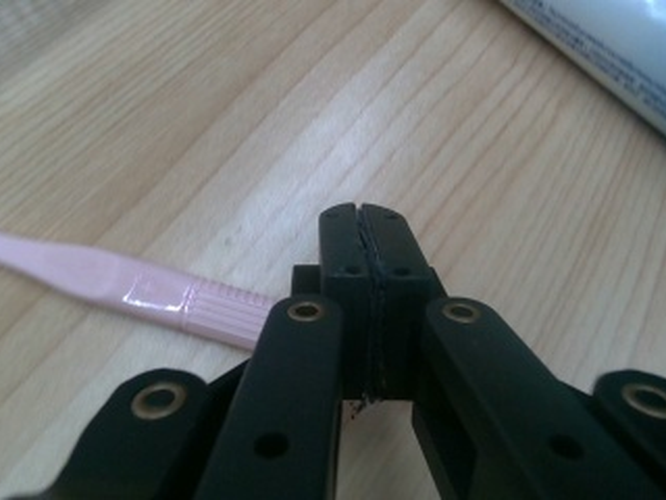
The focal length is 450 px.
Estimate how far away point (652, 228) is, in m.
0.125
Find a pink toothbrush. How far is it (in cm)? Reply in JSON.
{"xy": [75, 271], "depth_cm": 10.8}
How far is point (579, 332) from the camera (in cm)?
11.3
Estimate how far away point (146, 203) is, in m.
0.115
